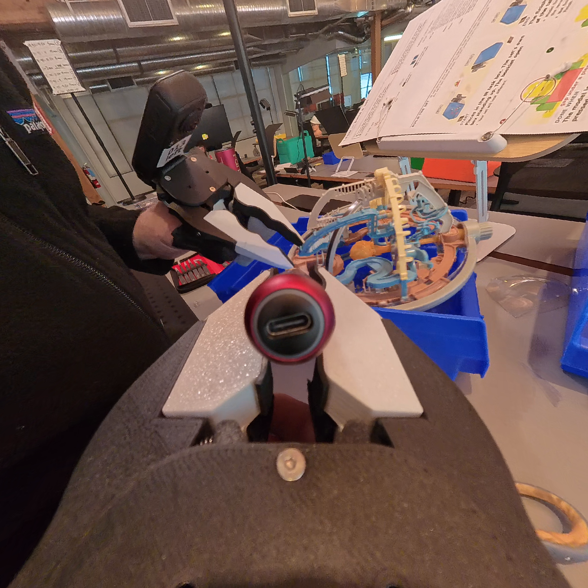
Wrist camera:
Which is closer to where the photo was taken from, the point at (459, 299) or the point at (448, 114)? Pretty sure it's the point at (459, 299).
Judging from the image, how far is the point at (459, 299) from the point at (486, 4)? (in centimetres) It comes to 46 cm.
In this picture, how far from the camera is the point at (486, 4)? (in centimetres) Somewhere near 37 cm.
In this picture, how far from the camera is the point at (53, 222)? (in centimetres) 19 cm, roughly.
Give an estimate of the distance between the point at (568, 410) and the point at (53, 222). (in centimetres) Roughly 45 cm.
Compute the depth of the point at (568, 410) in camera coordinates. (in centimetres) It's 21 cm away.
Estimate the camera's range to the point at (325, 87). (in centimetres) It's about 221 cm away.
